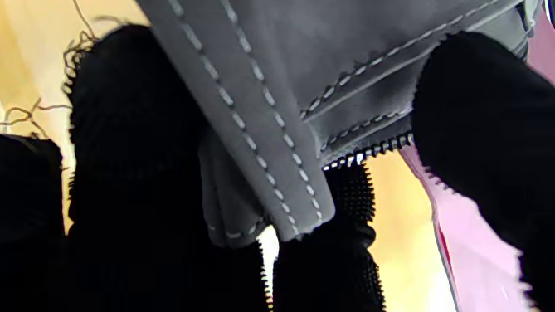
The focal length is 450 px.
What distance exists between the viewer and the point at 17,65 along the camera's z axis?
439mm

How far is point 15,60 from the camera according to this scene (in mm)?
439

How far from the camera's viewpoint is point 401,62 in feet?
0.323

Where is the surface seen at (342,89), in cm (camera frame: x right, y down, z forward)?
(1.2, -1.4, 9.3)

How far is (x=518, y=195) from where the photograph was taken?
0.068 metres

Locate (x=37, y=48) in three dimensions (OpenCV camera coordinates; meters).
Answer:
(-0.260, -0.116, 0.452)

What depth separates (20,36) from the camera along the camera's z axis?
1.451 feet

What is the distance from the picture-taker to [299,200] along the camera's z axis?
0.088m

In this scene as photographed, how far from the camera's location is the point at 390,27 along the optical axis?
94 mm

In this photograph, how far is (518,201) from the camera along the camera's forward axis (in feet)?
0.223

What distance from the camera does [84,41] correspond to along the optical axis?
482mm

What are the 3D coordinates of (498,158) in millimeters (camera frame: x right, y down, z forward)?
(31, 0, 71)

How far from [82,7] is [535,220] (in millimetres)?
520

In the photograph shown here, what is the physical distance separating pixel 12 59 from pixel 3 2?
0.206ft
